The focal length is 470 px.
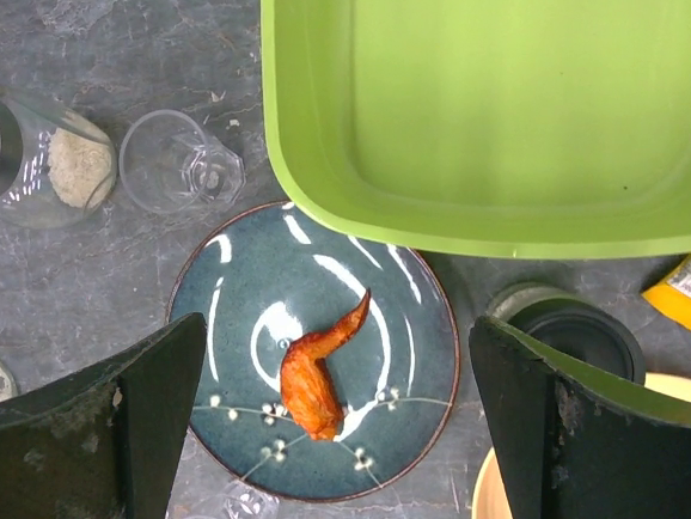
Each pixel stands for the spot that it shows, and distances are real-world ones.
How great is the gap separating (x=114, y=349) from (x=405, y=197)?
26.8 centimetres

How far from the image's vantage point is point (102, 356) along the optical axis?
386mm

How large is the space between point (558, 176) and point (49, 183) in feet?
1.098

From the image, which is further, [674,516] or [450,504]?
[450,504]

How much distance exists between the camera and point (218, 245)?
33.3 cm

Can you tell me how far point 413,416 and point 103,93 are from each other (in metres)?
0.346

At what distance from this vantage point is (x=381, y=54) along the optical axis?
1.066 ft

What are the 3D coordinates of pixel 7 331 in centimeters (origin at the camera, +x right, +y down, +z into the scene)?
(-29.9, 6.4, 40.5)

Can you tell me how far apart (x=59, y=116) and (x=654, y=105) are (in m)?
0.388

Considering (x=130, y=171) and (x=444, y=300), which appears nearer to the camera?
(x=444, y=300)

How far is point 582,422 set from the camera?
82 millimetres

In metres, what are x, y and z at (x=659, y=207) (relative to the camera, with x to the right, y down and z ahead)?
(0.190, -0.031, 0.282)

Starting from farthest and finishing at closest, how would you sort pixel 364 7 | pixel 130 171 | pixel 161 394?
1. pixel 130 171
2. pixel 364 7
3. pixel 161 394

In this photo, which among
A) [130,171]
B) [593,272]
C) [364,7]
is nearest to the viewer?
[593,272]

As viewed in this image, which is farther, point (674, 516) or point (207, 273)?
point (207, 273)

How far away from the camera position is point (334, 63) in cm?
32.2

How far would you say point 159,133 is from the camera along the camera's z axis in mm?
335

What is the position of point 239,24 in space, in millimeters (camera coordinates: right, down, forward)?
(-79, -175, 349)

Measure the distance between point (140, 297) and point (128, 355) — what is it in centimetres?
29.3

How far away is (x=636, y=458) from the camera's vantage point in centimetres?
6.7

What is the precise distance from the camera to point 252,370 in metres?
0.349

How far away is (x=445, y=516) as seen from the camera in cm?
33.2

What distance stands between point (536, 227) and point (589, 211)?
0.052 m
